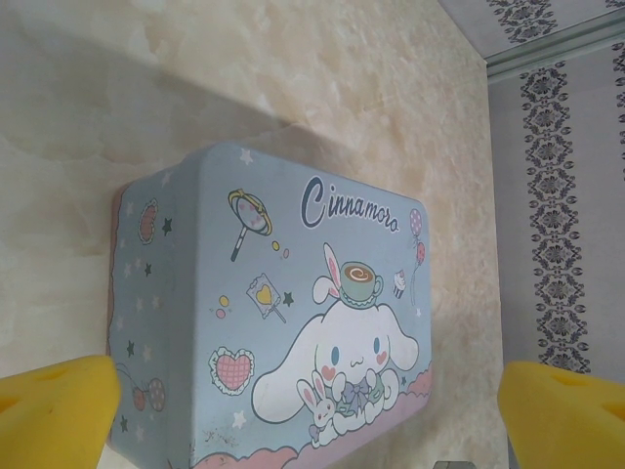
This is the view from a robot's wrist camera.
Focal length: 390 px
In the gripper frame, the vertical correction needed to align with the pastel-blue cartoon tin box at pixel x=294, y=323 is 2.6 centimeters down.
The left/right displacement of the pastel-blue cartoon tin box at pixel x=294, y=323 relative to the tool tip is 0.6 centimeters to the left.
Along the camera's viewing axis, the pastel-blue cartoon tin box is 15.3 centimeters out.
